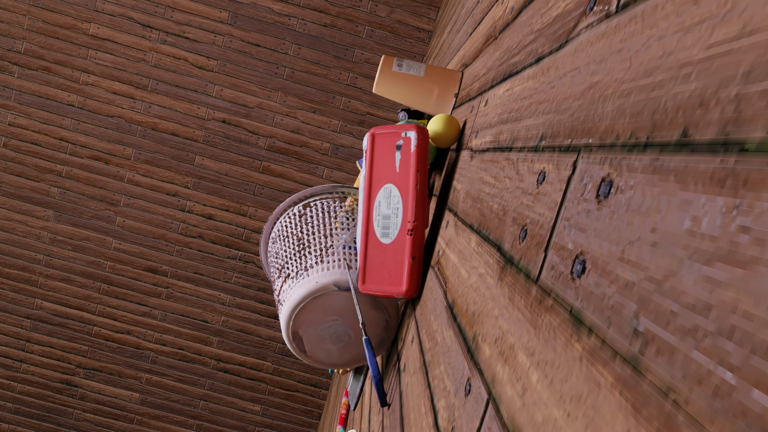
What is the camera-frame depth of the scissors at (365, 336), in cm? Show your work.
Opposite edges: (344, 262), (385, 407)
True size parallel to the image plane ~ 17.6 cm
Apparent size = sqrt((385 - 344)**2 + (407 - 262)**2) = 151 px
Focal length ~ 550 px
Distance = focal length * true size / apparent size = 550 * 17.6 / 151 = 64.1 cm
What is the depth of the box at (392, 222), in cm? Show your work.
Opposite edges: (398, 124), (387, 298)
True size parallel to the image plane ~ 20.9 cm
Apparent size = sqrt((398 - 387)**2 + (298 - 124)**2) = 174 px
Distance = focal length * true size / apparent size = 550 * 20.9 / 174 = 66.1 cm
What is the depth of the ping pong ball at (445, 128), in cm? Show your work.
Opposite edges: (443, 113), (444, 148)
True size parallel to the image plane ~ 4.2 cm
Apparent size = sqrt((444 - 443)**2 + (148 - 113)**2) = 35 px
Distance = focal length * true size / apparent size = 550 * 4.2 / 35 = 66.0 cm
